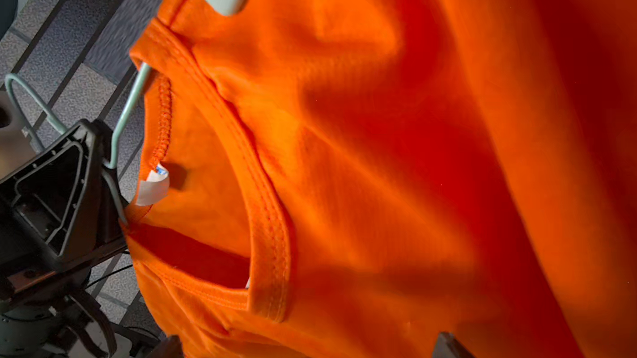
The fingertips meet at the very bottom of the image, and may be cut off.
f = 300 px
Q1. The orange t-shirt at 374,189: offset from the fingertips, in the hand frame?
A1. right by 2.0 cm / up by 4.5 cm / forward by 1.7 cm

